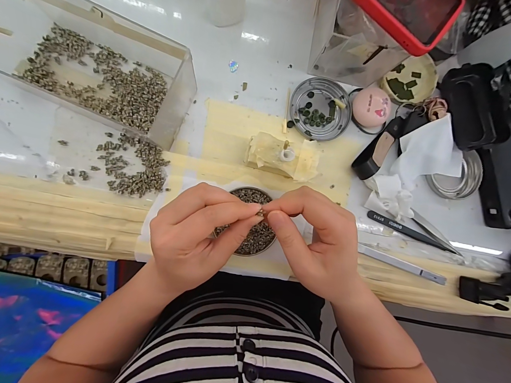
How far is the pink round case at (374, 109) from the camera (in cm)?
27.9
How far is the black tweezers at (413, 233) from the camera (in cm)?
28.8
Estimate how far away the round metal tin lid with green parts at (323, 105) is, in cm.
28.0
